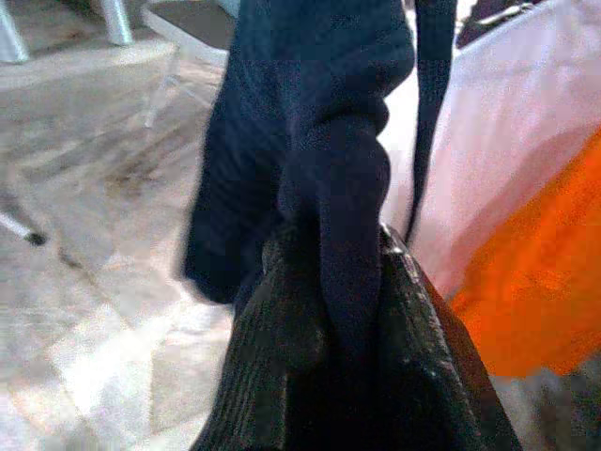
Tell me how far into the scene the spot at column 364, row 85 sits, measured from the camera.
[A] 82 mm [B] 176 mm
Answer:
A
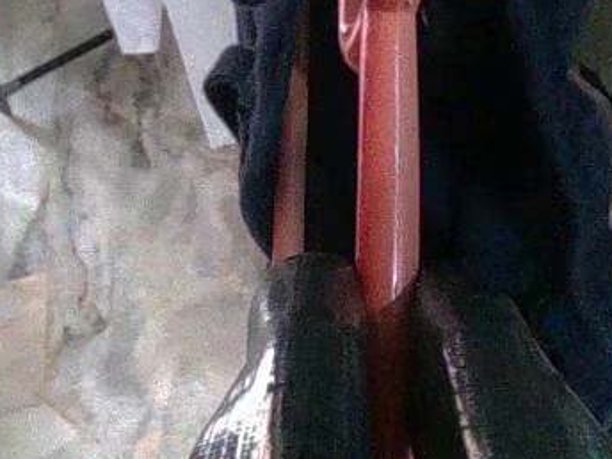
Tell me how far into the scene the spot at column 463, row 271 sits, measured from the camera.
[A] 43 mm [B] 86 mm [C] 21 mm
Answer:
B
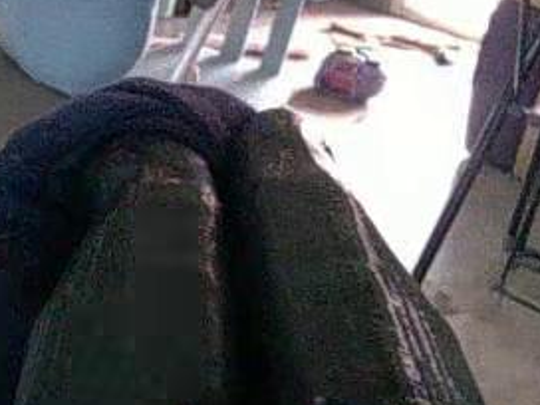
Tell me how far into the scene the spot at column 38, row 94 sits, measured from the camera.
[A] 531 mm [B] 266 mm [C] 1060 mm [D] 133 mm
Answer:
C
